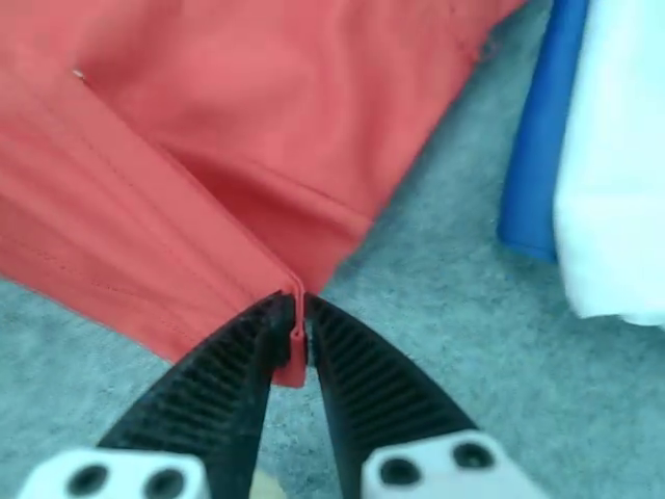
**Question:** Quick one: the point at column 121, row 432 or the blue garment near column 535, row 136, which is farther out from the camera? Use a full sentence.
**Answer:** Comparing the blue garment near column 535, row 136 with the point at column 121, row 432, the object at greater depth is the blue garment near column 535, row 136.

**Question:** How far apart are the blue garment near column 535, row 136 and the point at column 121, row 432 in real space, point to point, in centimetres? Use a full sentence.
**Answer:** The real-world distance between the blue garment near column 535, row 136 and the point at column 121, row 432 is approximately 14.0 centimetres.

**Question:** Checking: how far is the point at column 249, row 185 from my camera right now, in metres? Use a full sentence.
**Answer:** The point at column 249, row 185 sits 0.159 metres from the camera.

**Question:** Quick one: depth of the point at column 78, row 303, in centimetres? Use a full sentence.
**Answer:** Along the camera's viewing axis, the point at column 78, row 303 is 16.9 centimetres out.

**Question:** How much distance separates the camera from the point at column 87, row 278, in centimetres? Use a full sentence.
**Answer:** The point at column 87, row 278 has a depth from the camera of 16.3 centimetres.

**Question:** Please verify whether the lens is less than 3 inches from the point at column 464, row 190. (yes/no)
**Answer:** no

